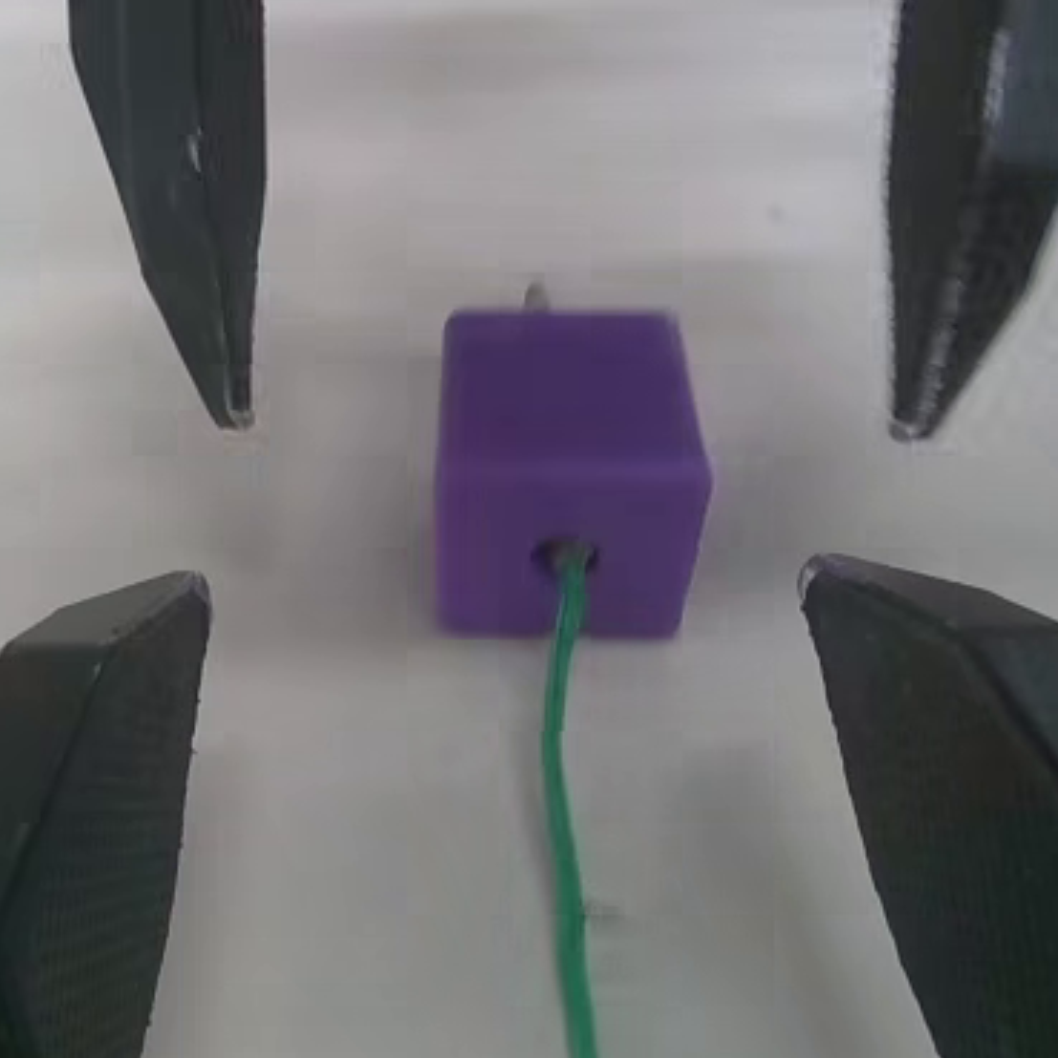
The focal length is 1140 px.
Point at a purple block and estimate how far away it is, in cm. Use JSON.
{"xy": [569, 431], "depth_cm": 11.9}
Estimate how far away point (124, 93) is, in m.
0.107
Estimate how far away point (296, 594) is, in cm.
13.8
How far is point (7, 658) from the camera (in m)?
0.074
